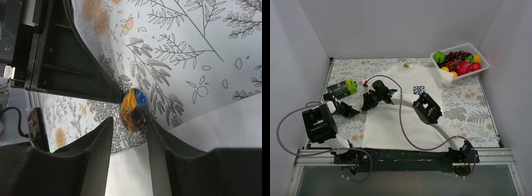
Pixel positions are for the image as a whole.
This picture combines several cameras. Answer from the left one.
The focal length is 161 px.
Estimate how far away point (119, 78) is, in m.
0.182
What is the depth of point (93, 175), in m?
0.072
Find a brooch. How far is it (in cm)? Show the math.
Location: (135, 109)
Opposite edges: (133, 88), (133, 132)
Size in the image = 132 - 88 = 44 px
Actual size ≈ 4.3 cm
Distance from the camera = focal length × actual size / size in the image = 161 × 4.3 / 44 = 15.7 cm
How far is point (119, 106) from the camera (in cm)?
18.2
